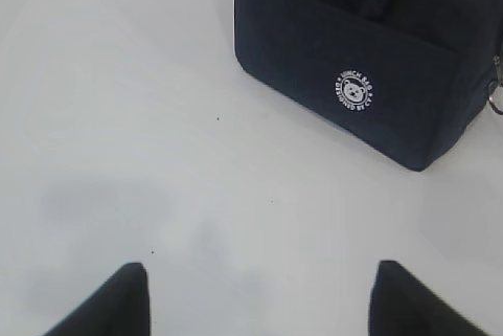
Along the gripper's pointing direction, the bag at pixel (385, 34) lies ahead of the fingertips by 10.8 in.
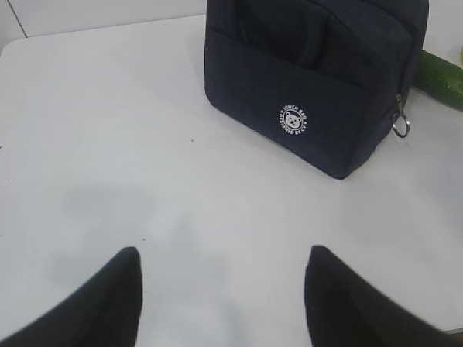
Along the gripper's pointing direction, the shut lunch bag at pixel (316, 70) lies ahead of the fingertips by 10.8 in.
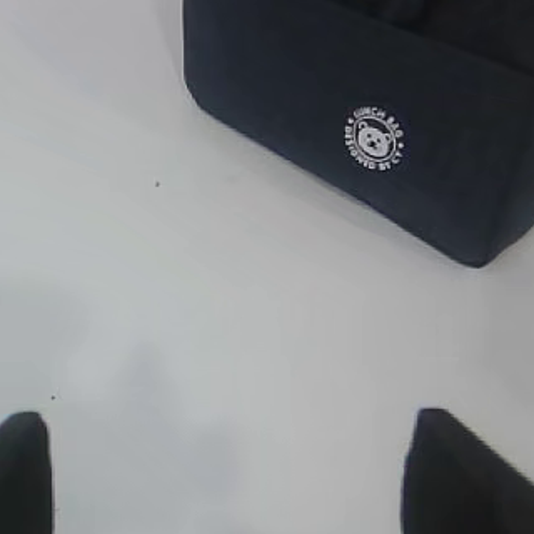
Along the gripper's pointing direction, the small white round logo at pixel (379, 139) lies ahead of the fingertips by 11.9 in.
